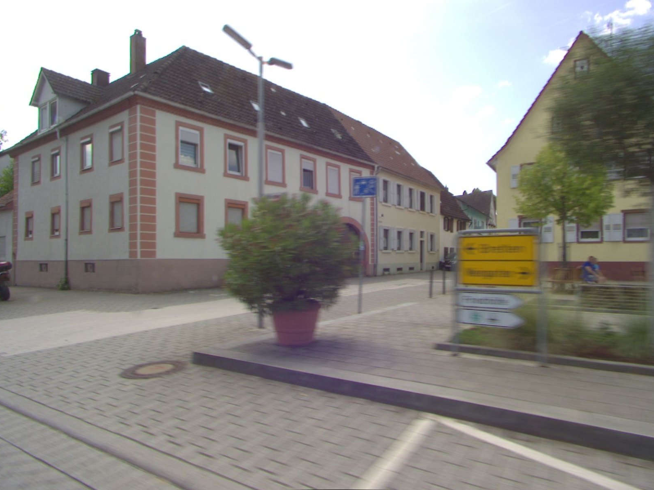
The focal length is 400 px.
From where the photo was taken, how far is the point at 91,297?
14.3 metres

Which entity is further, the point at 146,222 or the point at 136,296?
the point at 146,222

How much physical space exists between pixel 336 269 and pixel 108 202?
1447cm

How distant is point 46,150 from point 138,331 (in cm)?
1734

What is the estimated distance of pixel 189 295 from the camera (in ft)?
47.7

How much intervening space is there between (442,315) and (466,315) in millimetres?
4227

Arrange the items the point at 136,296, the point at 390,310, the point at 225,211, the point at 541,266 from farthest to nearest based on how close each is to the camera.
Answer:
the point at 225,211, the point at 136,296, the point at 390,310, the point at 541,266

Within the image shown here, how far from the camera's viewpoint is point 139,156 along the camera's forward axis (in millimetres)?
15265

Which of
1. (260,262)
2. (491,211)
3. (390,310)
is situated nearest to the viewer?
(260,262)

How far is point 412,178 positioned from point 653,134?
2565 cm

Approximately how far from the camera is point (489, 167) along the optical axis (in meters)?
24.1

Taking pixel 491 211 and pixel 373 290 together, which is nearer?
pixel 373 290

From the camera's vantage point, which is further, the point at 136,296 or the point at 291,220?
the point at 136,296

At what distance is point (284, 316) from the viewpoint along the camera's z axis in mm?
5509

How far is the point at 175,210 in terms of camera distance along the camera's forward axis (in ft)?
53.1

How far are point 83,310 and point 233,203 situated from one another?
325 inches

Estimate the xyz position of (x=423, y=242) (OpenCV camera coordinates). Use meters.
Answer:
(7.84, -0.18, 32.35)

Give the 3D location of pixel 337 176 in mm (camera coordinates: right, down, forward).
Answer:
(639, -3855, 23425)

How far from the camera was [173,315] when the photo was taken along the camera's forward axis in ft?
33.0

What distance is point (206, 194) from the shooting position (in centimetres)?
1720

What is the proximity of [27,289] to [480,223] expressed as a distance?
1910 inches

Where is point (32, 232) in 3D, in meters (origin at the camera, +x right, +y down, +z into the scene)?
(-15.64, -0.64, 21.79)

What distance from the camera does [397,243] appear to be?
94.5 feet
